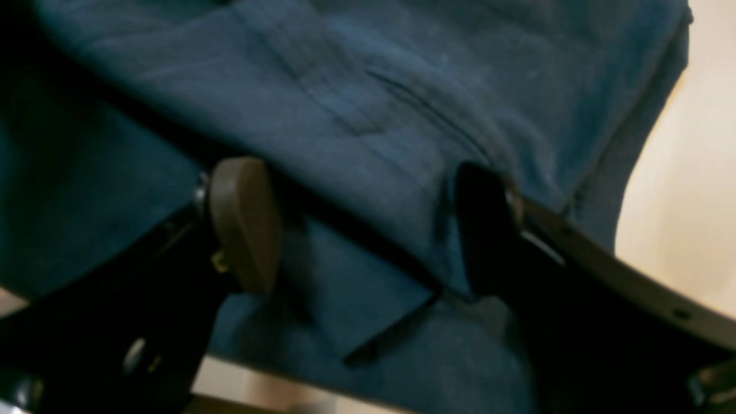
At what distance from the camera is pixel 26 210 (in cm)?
9.0

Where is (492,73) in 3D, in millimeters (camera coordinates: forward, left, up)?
(107, -42, 46)

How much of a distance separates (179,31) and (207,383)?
0.110 m

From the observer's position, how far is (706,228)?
0.147 meters

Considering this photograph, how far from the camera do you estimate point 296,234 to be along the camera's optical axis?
0.095 m

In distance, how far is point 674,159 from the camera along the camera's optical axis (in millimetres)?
145

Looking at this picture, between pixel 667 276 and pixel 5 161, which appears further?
pixel 667 276

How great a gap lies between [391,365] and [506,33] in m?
0.119

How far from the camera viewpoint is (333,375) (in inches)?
3.84

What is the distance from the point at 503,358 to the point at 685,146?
0.453 ft

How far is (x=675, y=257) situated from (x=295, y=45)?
0.185 metres

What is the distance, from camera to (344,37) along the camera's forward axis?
99 millimetres

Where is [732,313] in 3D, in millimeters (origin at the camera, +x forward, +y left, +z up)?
(148, -175, -51)

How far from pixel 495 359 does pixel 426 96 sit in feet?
0.286

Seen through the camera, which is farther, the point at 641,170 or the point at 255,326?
the point at 641,170

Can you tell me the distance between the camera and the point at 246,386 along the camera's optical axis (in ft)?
0.335

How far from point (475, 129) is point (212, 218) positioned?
0.261 ft

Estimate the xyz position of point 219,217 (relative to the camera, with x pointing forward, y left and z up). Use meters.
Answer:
(0.068, 0.032, -0.002)

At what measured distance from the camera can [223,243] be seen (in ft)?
0.234

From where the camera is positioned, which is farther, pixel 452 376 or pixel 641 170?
pixel 641 170

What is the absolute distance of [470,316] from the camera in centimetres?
10.2
